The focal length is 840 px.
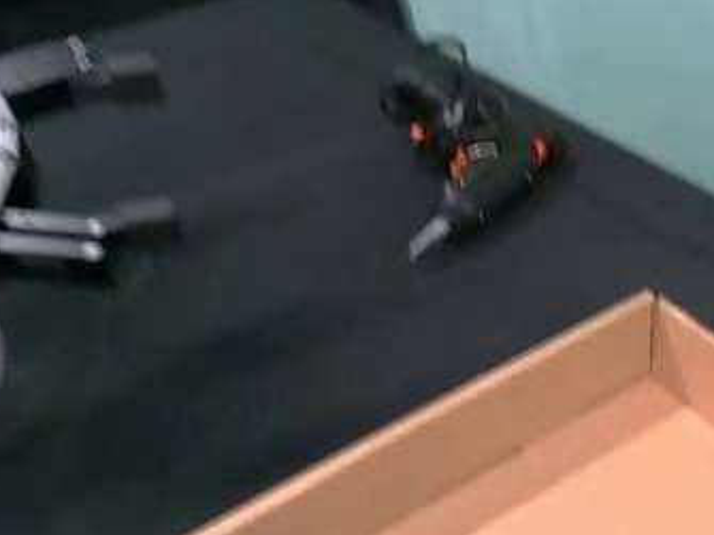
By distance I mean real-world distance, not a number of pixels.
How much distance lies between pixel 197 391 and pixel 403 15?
3.318 ft

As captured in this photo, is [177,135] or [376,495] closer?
[376,495]

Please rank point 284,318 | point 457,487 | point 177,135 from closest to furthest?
point 457,487 < point 284,318 < point 177,135

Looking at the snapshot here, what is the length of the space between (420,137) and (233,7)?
351 millimetres

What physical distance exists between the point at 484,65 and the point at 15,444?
2.969 ft

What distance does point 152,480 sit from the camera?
0.334 meters

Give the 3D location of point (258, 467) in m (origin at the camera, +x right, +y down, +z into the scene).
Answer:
(-0.038, 0.078, 0.330)

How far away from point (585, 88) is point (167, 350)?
69.8 cm

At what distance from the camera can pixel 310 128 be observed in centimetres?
55.4

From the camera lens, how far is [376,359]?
37.0 cm

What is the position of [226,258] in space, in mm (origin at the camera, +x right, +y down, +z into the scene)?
(-66, -4, 450)

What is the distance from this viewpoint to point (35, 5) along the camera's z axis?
1.050 m

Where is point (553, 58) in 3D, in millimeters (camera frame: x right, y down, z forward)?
(231, -245, 988)

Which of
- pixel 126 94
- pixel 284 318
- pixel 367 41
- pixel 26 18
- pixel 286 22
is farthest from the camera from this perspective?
pixel 26 18

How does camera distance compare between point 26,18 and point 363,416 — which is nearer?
point 363,416

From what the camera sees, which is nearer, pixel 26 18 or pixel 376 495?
pixel 376 495

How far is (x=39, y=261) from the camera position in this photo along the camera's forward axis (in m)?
0.306

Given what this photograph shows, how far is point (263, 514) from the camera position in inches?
10.30

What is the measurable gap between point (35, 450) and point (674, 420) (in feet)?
0.847

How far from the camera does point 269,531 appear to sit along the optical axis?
26.5cm

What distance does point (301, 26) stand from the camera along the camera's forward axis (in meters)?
0.693

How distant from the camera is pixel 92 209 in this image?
511 millimetres

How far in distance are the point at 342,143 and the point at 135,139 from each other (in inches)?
5.60
